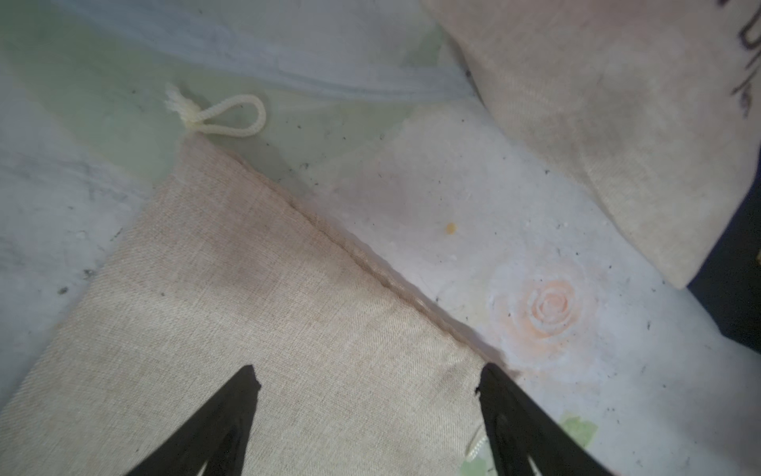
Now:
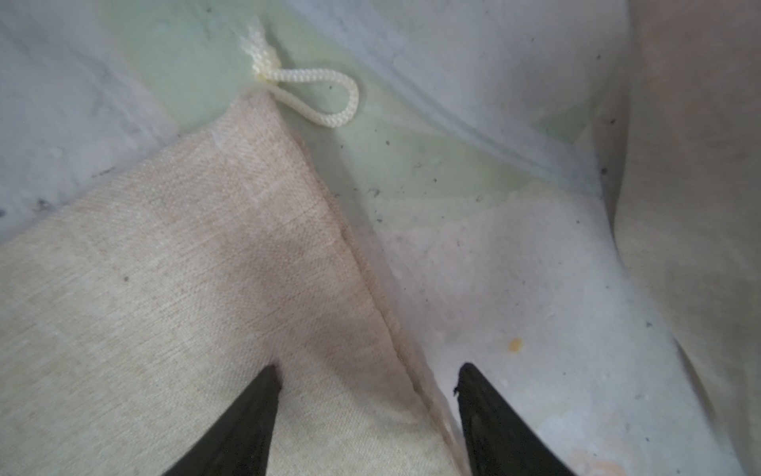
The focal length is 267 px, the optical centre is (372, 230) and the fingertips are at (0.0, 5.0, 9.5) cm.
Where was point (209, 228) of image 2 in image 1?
[199, 237]
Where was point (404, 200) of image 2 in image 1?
[328, 162]
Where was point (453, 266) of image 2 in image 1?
[383, 193]
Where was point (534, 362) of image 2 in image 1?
[470, 234]
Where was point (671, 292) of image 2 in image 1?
[536, 141]
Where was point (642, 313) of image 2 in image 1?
[538, 165]
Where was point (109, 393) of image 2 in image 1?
[186, 373]
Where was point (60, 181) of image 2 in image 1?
[92, 253]
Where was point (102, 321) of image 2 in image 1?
[160, 329]
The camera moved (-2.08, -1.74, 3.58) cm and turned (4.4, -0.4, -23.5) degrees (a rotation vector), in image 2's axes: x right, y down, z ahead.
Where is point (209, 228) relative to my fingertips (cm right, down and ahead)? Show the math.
Same point in image 1: (199, 237)
Lens distortion: small
Without the rotation = (199, 237) rotated by (-4.4, 0.4, 23.5) degrees = (210, 188)
Disparity in y = 188 − 228 = -40 px
Pixels from centre = 188 − 230 = -42 px
Depth = (focal length × move down − pixels from centre × move ahead) ÷ disparity = (267 × (-1.74) − (-42) × 3.58) ÷ (-40) = (-464.58 − (-150.36)) ÷ (-40) = -314.22 ÷ (-40) = 7.9 cm
Right of the camera = (x − centre x) × depth ÷ focal length = (209 − 372) × 7.9 ÷ 267 = -4.8 cm
Down from the camera = (y − centre y) × depth ÷ focal length = (228 − 230) × 7.9 ÷ 267 = -0.1 cm
From the fingertips = (right, down, depth) − fingertips = (-4.8, -0.1, 7.9) − (0.0, 5.0, 9.5) = (-4.8, -5.1, -1.6) cm
Would closing now pinch that exact spot? no
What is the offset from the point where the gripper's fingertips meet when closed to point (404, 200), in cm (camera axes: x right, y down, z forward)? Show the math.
Same point in image 1: (328, 162)
Lens distortion: small
Without the rotation = (328, 162) rotated by (-4.4, 0.4, 23.5) degrees = (357, 172)
Disparity in x = 357 − 404 = -47 px
Pixels from centre = 357 − 372 = -15 px
Depth = (focal length × move right − pixels from centre × move ahead) ÷ disparity = (267 × (-2.08) − (-15) × 3.58) ÷ (-47) = (-555.36 − (-53.7)) ÷ (-47) = -501.66 ÷ (-47) = 10.7 cm
Right of the camera = (x − centre x) × depth ÷ focal length = (404 − 372) × 10.7 ÷ 267 = 1.3 cm
Down from the camera = (y − centre y) × depth ÷ focal length = (200 − 230) × 10.7 ÷ 267 = -1.2 cm
From the fingertips = (right, down, depth) − fingertips = (1.3, -1.2, 10.7) − (0.0, 5.0, 9.5) = (1.3, -6.2, 1.2) cm
Would closing now pinch that exact spot? no
